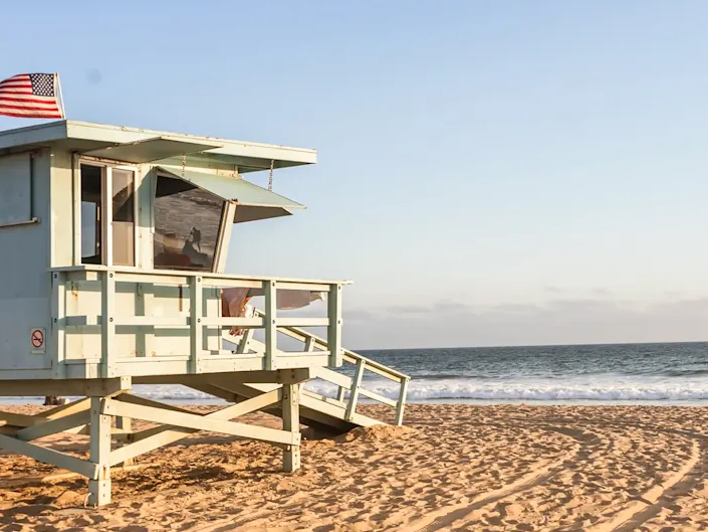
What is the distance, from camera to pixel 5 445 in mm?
10708

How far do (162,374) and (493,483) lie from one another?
383cm

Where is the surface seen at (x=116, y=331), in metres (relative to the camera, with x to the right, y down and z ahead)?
(-2.33, 0.64, 10.21)

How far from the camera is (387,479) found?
468 inches

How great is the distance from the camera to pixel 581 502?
34.1ft

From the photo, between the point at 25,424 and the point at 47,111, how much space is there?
140 inches

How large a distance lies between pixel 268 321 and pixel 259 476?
2163 millimetres

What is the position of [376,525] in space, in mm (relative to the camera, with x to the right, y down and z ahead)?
(190, 2272, 9259)

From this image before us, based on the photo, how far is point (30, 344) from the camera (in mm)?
9810

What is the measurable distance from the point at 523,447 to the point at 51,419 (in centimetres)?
693

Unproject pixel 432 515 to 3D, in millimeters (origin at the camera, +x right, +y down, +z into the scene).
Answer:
(714, 2282, 9696)

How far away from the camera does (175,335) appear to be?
428 inches

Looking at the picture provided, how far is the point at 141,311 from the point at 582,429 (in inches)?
386

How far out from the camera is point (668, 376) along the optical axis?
163ft

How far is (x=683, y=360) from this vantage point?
65.5m

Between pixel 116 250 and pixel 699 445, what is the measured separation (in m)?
9.28

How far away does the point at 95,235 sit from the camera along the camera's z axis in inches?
412

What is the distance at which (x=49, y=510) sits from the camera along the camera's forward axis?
10170mm

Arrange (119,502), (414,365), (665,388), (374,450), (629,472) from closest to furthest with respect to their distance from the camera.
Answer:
1. (119,502)
2. (629,472)
3. (374,450)
4. (665,388)
5. (414,365)

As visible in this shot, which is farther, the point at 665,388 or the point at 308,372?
the point at 665,388

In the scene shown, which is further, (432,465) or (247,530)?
(432,465)

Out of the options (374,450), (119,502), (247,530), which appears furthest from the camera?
(374,450)
